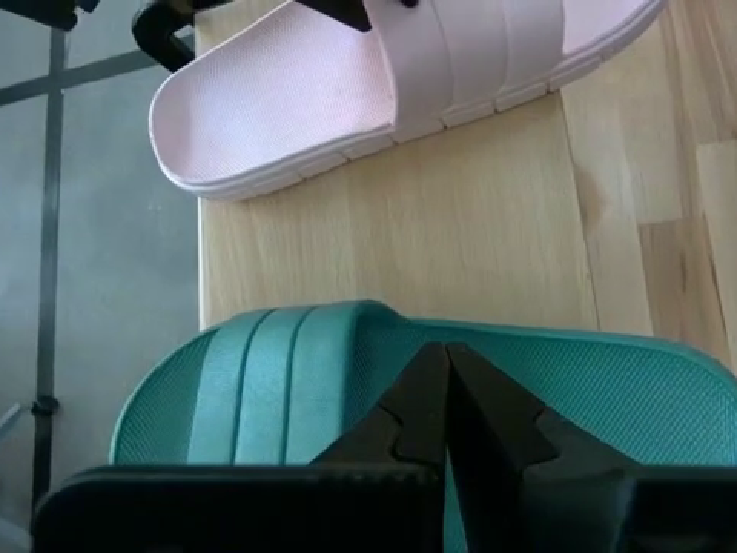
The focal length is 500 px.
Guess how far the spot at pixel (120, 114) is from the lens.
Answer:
That's 1.723 m.
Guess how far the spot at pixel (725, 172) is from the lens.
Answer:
That's 0.313 m.
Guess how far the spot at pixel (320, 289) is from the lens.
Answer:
That's 0.240 m.
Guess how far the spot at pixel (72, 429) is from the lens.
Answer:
That's 1.600 m.
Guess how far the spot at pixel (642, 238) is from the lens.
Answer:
That's 0.326 m.
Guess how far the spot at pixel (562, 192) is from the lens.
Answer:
That's 0.206 m.
